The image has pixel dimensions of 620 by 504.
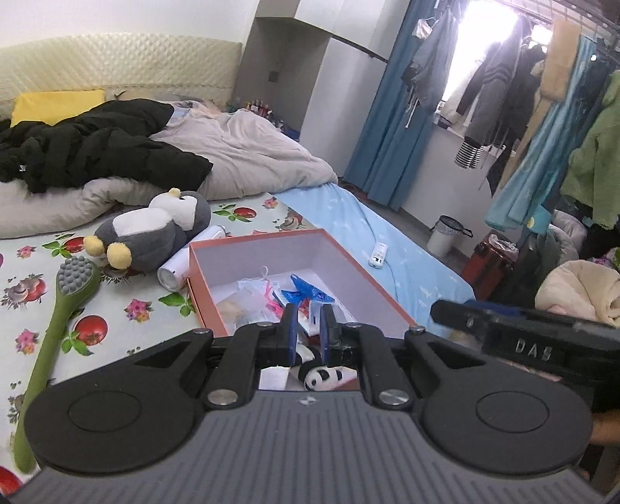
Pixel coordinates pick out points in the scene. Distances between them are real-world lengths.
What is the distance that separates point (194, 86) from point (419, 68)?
146.8 cm

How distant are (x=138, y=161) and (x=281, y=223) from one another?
1.477 ft

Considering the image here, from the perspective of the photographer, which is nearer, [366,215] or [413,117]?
[366,215]

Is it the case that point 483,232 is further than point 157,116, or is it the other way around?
point 483,232

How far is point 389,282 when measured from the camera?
755mm

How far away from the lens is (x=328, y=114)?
7.032ft

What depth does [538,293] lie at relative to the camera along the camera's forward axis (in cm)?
116.5

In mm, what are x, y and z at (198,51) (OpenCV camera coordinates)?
(-762, -1328, 1567)

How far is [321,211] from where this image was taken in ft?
3.28

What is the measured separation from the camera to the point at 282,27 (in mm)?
1771

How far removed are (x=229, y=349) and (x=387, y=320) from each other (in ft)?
1.60

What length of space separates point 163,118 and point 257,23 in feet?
4.65

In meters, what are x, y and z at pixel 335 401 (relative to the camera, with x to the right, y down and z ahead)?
(0.006, 0.035, 0.058)

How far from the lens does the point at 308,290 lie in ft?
1.81

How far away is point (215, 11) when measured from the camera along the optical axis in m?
1.49

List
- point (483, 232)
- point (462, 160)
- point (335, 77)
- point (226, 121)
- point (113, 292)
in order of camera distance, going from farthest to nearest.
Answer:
point (483, 232), point (335, 77), point (462, 160), point (226, 121), point (113, 292)

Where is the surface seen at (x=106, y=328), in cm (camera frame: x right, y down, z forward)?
(-36.3, 15.1, 41.2)

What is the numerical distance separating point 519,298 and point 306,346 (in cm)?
148.7

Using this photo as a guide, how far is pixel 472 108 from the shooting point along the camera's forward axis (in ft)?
4.60

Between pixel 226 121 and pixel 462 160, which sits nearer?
pixel 226 121

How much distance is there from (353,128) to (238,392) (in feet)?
8.61

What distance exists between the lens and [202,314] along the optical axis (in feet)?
1.55

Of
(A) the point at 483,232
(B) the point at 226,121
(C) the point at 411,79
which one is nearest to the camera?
(B) the point at 226,121
